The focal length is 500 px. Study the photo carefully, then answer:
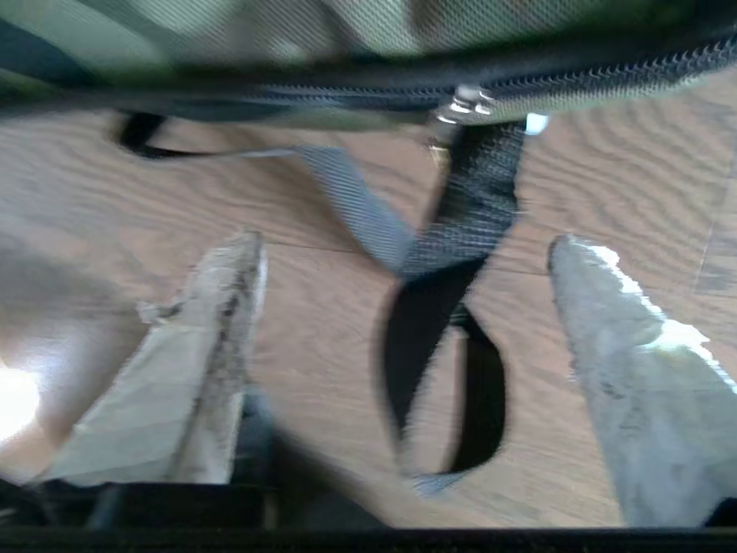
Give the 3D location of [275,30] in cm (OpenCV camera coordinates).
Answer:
(-2.3, -6.1, 12.3)

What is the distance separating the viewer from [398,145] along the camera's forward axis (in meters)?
0.292

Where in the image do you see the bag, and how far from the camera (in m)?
(332, 45), 0.120 m

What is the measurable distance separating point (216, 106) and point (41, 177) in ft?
1.280

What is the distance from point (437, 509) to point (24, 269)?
0.490 meters

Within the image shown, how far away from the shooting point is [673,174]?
9.62 inches

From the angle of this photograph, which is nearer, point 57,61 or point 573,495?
point 57,61

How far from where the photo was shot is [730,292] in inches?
10.27

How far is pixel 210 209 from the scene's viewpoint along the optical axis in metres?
0.378

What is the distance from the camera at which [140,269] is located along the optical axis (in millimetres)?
448

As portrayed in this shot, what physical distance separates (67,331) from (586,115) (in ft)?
1.847

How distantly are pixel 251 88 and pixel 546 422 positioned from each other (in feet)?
1.033

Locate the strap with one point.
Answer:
[444,362]

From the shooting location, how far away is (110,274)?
469mm

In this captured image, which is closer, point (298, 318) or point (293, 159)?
point (293, 159)

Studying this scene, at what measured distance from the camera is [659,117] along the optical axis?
0.235m

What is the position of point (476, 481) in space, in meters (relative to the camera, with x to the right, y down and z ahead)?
(0.091, 0.173, 0.416)

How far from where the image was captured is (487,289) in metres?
0.317

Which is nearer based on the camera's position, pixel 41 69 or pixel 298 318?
pixel 41 69
